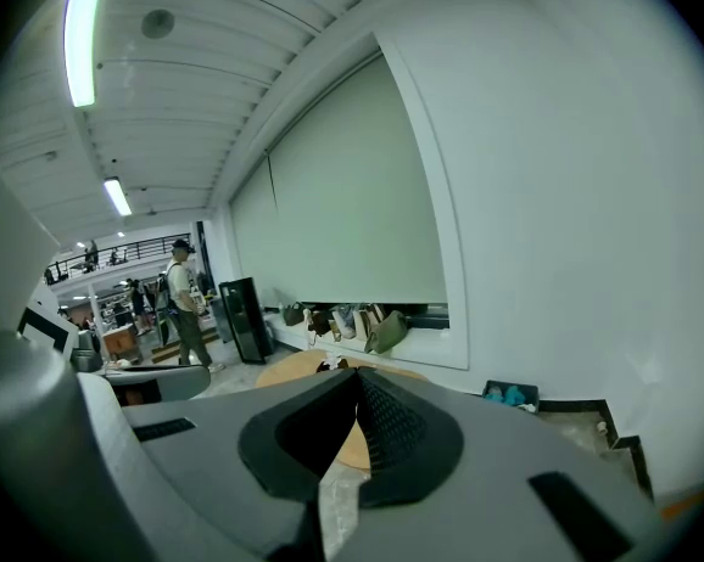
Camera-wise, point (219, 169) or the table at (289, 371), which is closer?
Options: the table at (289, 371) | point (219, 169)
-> the table at (289, 371)
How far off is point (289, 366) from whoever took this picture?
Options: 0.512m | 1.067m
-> 1.067m
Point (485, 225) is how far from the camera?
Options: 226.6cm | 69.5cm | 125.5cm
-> 69.5cm
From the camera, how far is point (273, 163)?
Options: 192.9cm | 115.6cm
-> 192.9cm
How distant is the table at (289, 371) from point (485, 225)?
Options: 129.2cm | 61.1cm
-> 129.2cm
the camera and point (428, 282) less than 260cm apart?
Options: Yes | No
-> Yes
